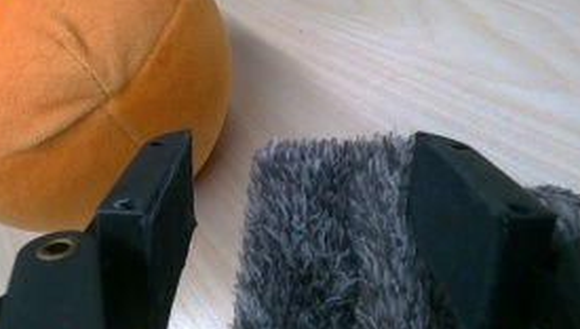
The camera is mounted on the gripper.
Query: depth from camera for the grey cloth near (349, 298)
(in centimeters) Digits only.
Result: 9.9
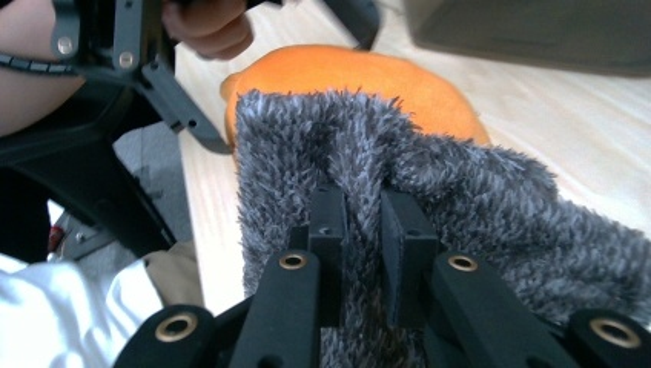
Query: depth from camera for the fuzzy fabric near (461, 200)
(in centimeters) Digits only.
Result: 8.4
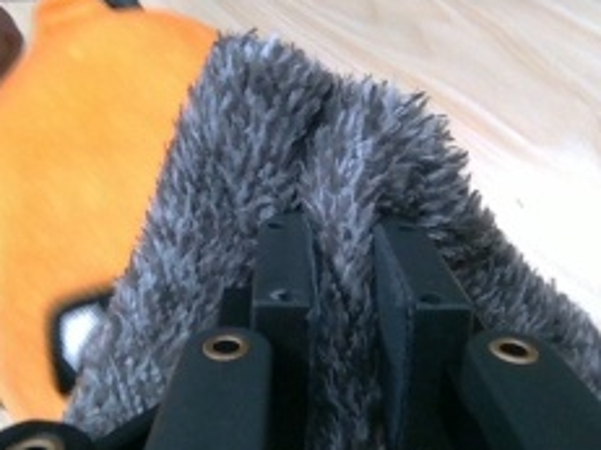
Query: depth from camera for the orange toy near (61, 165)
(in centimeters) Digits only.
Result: 13.2
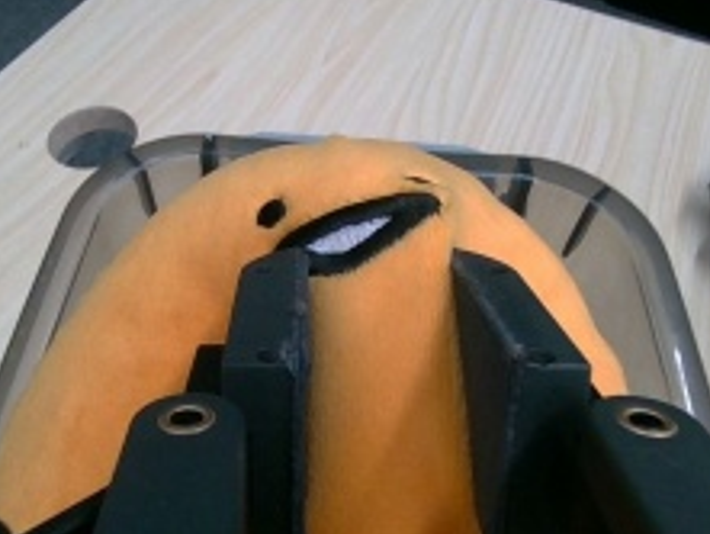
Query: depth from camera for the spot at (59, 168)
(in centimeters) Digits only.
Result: 36.7
